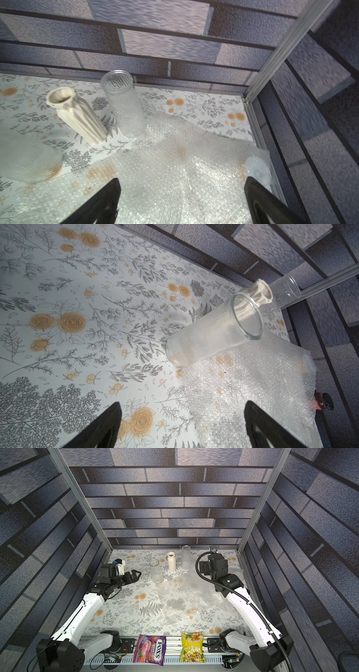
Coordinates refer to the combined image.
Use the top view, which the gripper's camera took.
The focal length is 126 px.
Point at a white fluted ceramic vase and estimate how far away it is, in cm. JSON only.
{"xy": [77, 116], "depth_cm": 28.9}
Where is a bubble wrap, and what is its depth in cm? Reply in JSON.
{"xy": [175, 184], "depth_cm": 36.3}
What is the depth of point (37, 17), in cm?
39.1
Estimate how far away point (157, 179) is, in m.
0.36
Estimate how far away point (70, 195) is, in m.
0.32
